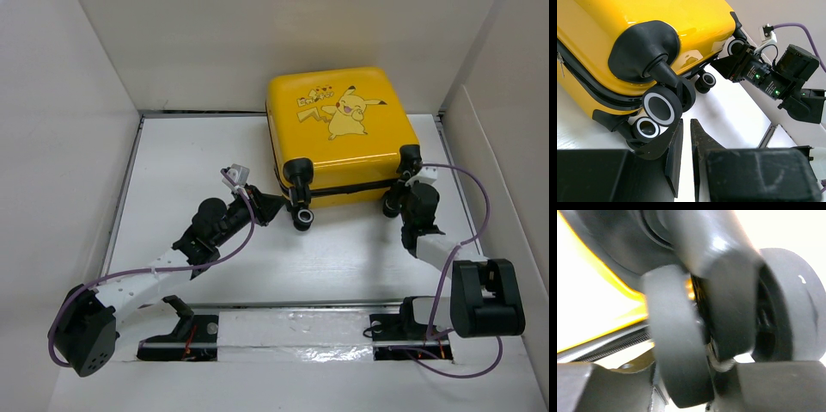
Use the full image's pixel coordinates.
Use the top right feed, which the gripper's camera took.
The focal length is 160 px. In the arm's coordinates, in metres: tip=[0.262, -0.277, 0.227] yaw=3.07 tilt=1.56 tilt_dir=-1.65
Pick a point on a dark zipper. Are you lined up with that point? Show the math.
Dark zipper: pixel (582, 80)
Spot straight below the gripper: (622, 175)
Error right in the image ≈ -0.105 m
Error up in the image ≈ 0.099 m
Image right, in the arm's axes = (cos(yaw), sin(yaw)) = (cos(3.07), sin(3.07)) = (-0.997, 0.072)
Image up, in the arm's axes = (-sin(yaw), cos(yaw)) = (-0.072, -0.997)
Move = error right × image right + error up × image up = -0.105 × (-0.997, 0.072) + 0.099 × (-0.072, -0.997) = (0.098, -0.106) m
New position = tip + move = (0.262, -0.277) + (0.098, -0.106) = (0.360, -0.383) m
Distance to move = √(0.098² + (-0.106)²) = 0.144 m
Lined up (within 0.02 m)? 0.144 ≥ 0.02, so no
